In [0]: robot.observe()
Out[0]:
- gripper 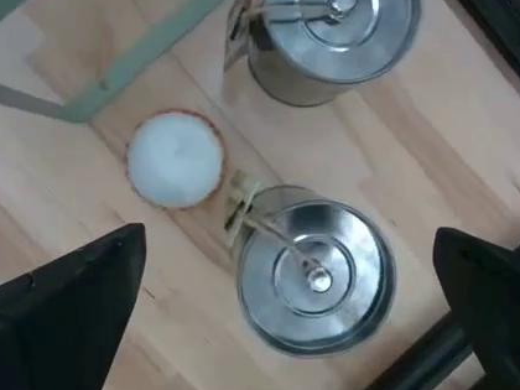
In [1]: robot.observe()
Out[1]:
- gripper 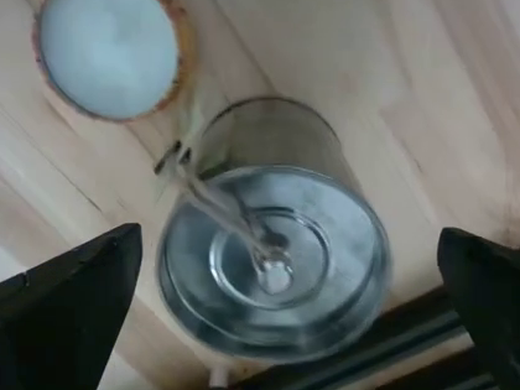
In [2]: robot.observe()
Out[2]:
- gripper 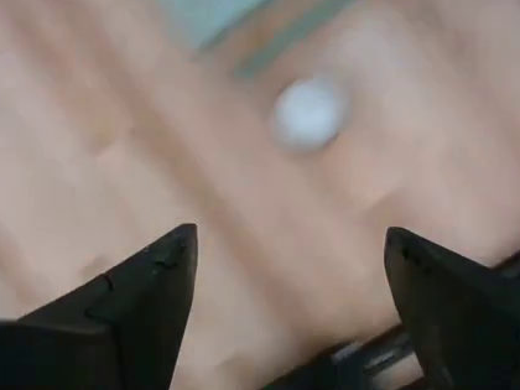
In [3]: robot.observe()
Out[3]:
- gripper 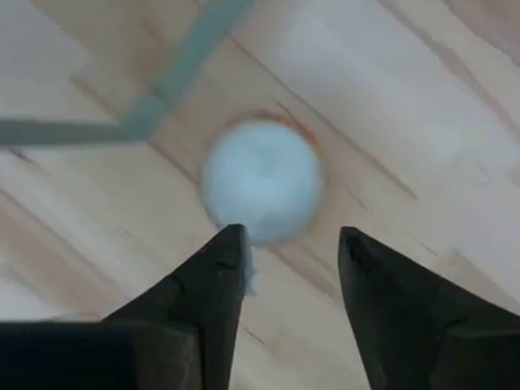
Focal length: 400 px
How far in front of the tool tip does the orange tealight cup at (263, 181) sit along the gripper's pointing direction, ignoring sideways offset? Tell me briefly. It's 0.074 m.
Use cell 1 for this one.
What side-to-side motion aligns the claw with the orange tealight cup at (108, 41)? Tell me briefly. 0.068 m left, roughly.
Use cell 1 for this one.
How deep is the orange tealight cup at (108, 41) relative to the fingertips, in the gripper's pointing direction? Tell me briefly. Close to 0.072 m.
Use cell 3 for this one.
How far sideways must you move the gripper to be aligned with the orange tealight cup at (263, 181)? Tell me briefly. Best guess: 0.006 m left.
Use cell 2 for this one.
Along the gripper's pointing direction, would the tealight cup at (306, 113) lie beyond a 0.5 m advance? no
